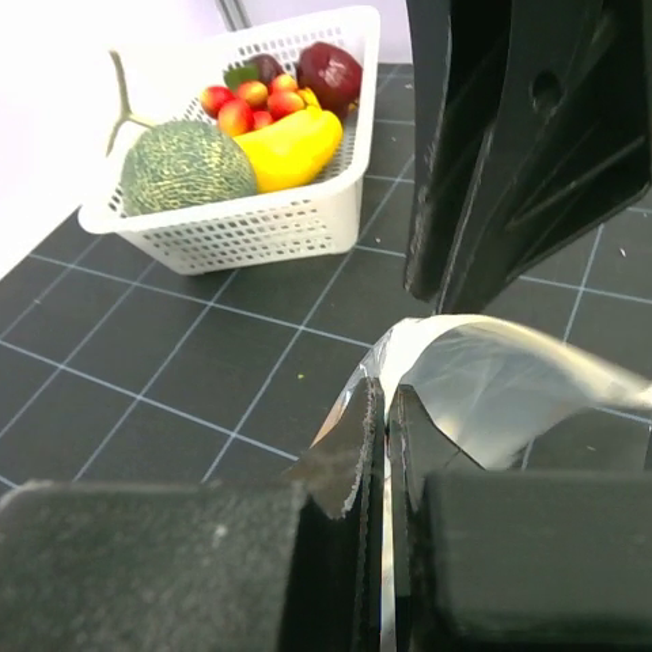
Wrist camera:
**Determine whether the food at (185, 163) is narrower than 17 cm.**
Yes.

